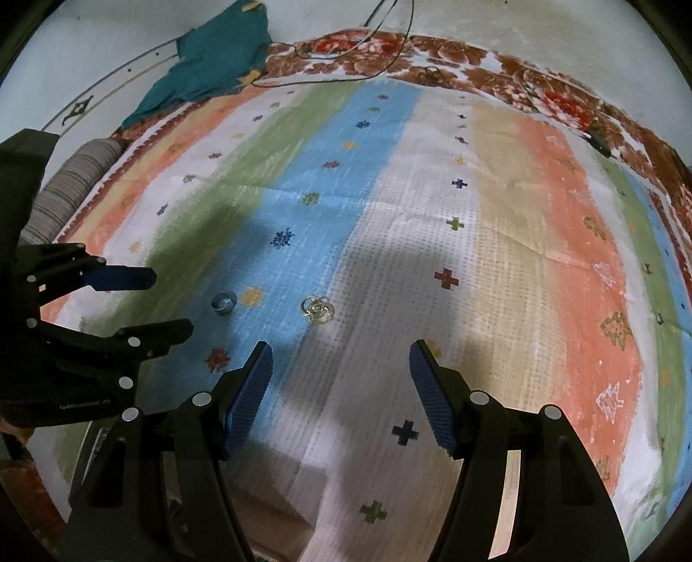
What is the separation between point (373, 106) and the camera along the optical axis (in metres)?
0.37

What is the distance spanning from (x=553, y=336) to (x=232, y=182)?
0.36 m

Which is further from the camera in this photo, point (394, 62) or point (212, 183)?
point (394, 62)

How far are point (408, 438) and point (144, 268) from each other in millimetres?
214

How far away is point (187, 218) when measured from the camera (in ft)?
0.84

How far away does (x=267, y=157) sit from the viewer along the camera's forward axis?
0.31 meters

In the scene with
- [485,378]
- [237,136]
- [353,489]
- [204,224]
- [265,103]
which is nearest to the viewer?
[353,489]

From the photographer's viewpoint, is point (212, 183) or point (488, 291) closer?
point (488, 291)

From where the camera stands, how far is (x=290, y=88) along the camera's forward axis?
450mm

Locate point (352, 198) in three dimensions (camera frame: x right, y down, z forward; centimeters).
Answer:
(0.7, -8.1, 24.8)

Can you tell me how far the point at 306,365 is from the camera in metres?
0.17

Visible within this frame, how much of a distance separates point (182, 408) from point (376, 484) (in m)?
0.12

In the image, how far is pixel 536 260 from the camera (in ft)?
0.64

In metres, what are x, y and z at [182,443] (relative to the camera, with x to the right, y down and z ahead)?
(-0.044, 0.043, 0.051)

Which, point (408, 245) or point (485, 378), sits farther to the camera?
point (408, 245)

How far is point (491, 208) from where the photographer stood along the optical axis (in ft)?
0.75

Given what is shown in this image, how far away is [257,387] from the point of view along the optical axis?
3.72 inches

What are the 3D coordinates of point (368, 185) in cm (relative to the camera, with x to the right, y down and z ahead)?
(2.3, -9.8, 25.6)

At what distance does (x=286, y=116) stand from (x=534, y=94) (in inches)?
23.22

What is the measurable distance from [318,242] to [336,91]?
1.256ft

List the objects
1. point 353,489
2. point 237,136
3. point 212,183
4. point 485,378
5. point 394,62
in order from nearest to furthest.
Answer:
point 353,489, point 485,378, point 212,183, point 237,136, point 394,62

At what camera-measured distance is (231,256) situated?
22.6 centimetres

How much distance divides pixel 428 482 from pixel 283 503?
0.09m
